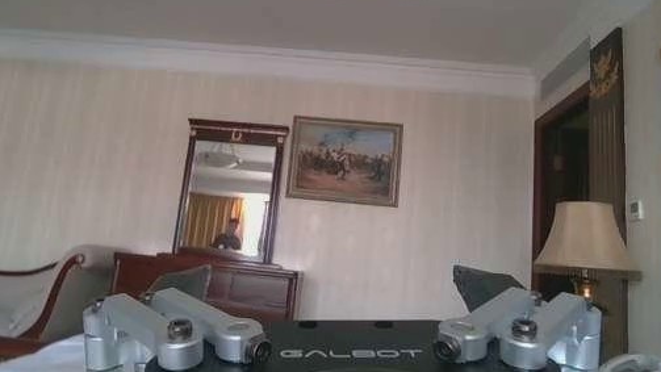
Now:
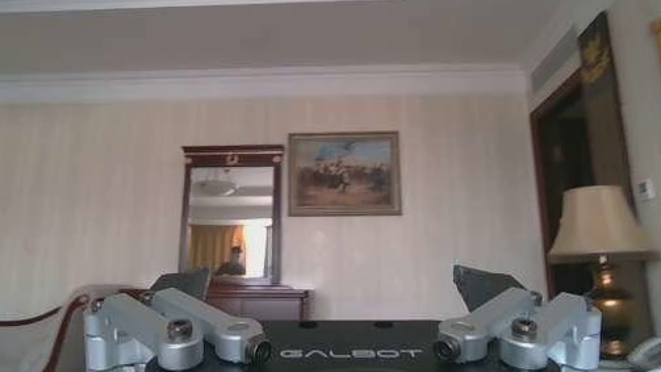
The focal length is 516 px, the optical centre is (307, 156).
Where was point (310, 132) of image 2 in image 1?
[316, 116]
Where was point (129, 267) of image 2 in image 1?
[127, 230]
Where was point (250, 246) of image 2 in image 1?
[247, 219]
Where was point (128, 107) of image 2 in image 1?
[139, 73]
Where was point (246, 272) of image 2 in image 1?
[241, 245]
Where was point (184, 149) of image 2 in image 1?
[190, 121]
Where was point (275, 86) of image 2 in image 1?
[286, 67]
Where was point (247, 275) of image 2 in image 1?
[242, 249]
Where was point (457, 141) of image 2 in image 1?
[460, 140]
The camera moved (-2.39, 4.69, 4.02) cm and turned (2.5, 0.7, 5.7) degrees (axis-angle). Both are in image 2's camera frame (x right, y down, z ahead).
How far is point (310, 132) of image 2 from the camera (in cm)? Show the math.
Same point in image 1: (316, 116)
Lens distortion: small
Without the rotation = (316, 116) rotated by (-2.5, -0.7, -5.7) degrees = (307, 138)
Parallax in y = 138 − 132 = 6 px, too small to triangulate
Depth ≈ 365.7 cm
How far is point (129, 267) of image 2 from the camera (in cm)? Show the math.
Same point in image 1: (127, 230)
Lens distortion: small
Without the rotation = (127, 230) rotated by (-2.5, -0.7, -5.7) degrees = (128, 272)
Parallax in y = 272 − 267 = 5 px, too small to triangulate
Depth ≈ 349.8 cm
